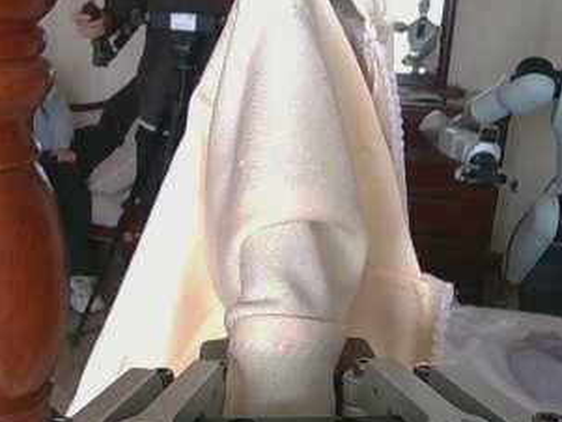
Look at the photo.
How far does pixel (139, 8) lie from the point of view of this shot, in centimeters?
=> 206.9
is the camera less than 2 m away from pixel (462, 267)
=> No
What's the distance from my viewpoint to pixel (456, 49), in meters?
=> 3.451
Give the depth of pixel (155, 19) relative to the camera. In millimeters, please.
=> 2002
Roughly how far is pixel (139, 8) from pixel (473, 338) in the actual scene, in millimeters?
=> 1265
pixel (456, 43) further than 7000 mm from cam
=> No
